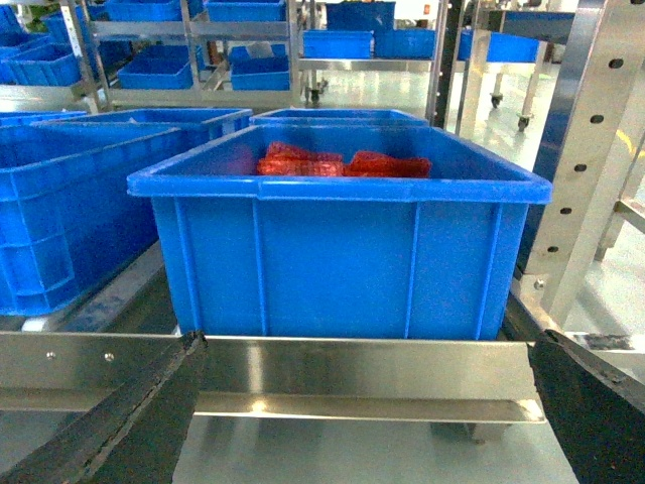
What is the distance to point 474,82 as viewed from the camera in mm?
981

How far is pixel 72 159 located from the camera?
0.45 m

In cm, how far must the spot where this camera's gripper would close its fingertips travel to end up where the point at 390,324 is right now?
29.3

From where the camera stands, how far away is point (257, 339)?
38.2 centimetres

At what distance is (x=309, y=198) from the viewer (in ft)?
1.06

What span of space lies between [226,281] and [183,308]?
0.06m

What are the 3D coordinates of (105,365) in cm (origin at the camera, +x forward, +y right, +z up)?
(40.4, -22.4, -11.5)

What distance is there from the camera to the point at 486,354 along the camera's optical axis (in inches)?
15.11

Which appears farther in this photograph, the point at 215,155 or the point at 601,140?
the point at 215,155

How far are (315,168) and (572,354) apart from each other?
0.65m

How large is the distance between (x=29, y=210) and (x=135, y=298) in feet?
0.45

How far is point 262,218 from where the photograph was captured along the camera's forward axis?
1.133 feet

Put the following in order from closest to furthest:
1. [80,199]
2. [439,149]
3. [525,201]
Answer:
[525,201]
[80,199]
[439,149]

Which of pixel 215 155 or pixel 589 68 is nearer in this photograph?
pixel 589 68

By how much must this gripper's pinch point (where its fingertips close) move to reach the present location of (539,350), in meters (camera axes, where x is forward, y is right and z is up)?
(-0.002, 0.043, -0.002)

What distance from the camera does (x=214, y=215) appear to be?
0.35 m

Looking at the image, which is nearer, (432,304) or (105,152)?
(432,304)

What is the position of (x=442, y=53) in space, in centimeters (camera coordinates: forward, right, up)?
(95.7, 27.2, 46.9)

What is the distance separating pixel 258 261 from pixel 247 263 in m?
0.01

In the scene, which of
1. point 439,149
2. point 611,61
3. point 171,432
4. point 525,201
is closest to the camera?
point 171,432

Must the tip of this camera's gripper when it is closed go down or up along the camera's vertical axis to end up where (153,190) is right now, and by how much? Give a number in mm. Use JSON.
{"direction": "up", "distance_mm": 73}

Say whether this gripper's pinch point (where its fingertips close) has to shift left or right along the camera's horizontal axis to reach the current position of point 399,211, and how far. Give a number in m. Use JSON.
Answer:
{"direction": "right", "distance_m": 0.050}

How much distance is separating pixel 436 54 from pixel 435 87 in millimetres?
74

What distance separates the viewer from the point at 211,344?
15.19 inches

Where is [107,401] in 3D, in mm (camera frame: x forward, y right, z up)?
(74, -41, -28)

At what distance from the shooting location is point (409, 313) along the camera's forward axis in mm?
377

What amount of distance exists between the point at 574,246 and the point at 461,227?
23.9cm
